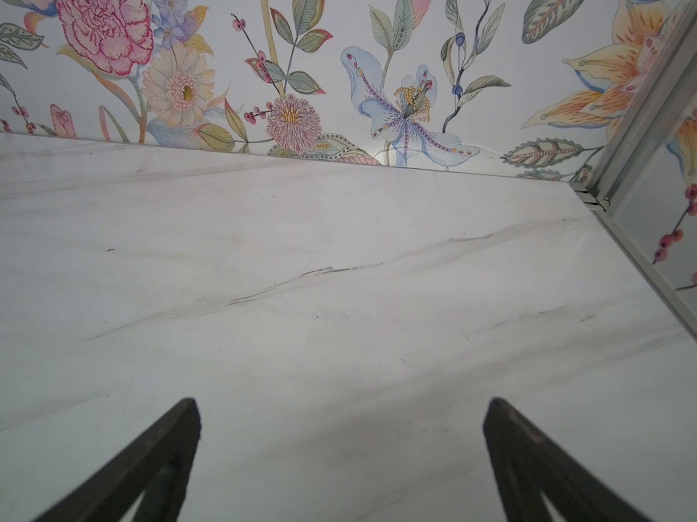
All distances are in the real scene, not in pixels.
dist the spot at pixel (x=444, y=308) to the spot at pixel (x=630, y=65): 39cm
proximity winner the spot at pixel (x=99, y=195) vs the spot at pixel (x=360, y=132): the spot at pixel (x=99, y=195)
the spot at pixel (x=444, y=308) depth estimate: 25cm
the spot at pixel (x=273, y=165) depth (from camera): 43cm
